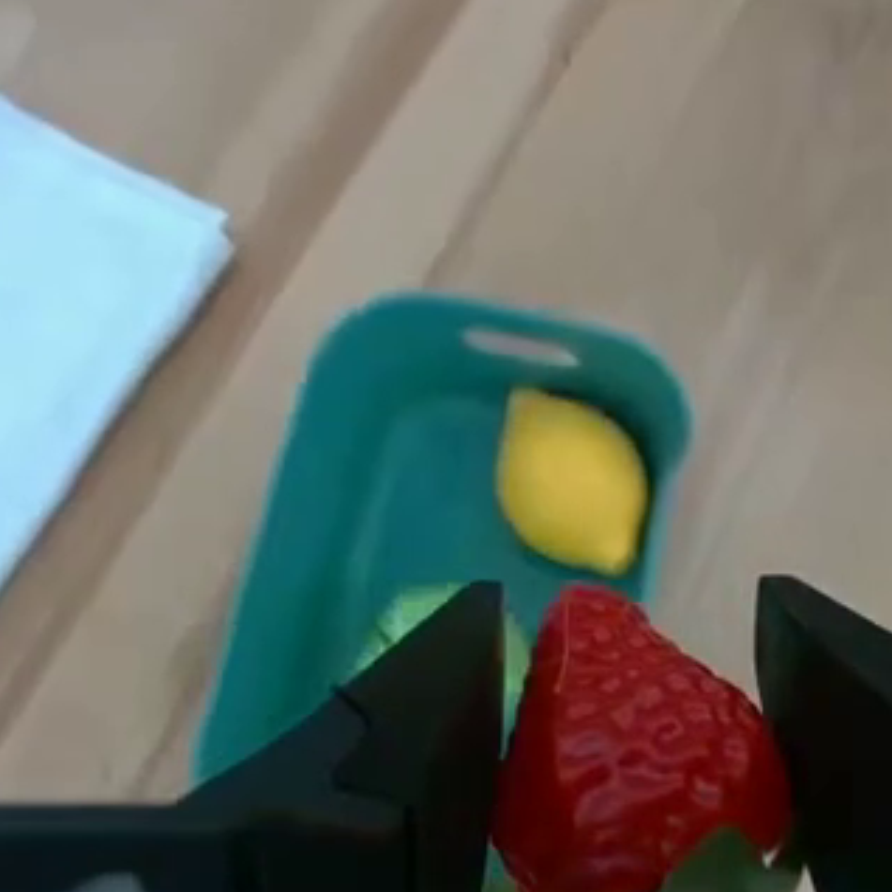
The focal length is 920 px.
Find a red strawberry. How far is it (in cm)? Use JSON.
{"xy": [640, 769], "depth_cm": 8.4}
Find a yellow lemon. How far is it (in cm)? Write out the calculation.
Pixel: (572, 482)
Opposite edges: (556, 558), (588, 406)
Span in the image = √((588 − 556)² + (558 − 406)²) = 155 px
Actual span ≈ 4.4 cm
Depth = focal length × actual span / span in the image = 920 × 4.4 / 155 = 26.1 cm
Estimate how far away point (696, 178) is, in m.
0.321
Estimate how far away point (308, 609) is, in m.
0.272
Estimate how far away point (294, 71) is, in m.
0.333
